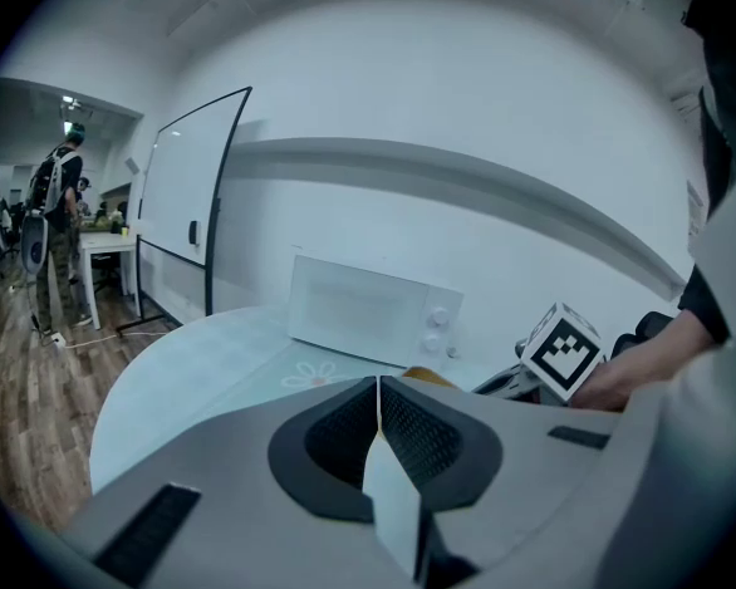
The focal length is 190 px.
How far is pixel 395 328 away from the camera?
490mm

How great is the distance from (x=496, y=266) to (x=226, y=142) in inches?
52.62

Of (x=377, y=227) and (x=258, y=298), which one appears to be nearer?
(x=377, y=227)

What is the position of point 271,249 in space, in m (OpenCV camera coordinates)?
(-0.538, -0.249, 0.980)

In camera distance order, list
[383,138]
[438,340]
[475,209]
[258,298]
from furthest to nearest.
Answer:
[258,298] > [475,209] > [383,138] > [438,340]

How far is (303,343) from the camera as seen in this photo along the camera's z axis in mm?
545

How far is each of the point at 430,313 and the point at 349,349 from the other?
24.2 cm

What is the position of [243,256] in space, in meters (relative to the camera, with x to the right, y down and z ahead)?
(-0.776, -0.227, 1.046)

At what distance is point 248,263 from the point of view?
1.042 m

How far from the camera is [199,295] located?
119.6 cm

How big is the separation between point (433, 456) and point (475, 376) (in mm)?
616

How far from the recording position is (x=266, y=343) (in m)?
0.498

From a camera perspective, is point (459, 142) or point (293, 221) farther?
point (293, 221)

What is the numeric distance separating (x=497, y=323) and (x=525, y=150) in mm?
741

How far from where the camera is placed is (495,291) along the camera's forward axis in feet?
2.444

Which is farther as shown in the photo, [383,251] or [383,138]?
[383,251]

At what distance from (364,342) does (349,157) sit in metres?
0.838

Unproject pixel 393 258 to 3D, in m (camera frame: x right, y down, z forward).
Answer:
(0.115, -0.163, 0.831)

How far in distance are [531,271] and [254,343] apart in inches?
43.07

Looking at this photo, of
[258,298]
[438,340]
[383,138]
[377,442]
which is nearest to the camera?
[377,442]

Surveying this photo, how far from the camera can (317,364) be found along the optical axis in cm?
47.0

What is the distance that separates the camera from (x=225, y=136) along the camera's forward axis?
587mm

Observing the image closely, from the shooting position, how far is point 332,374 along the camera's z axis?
448 mm
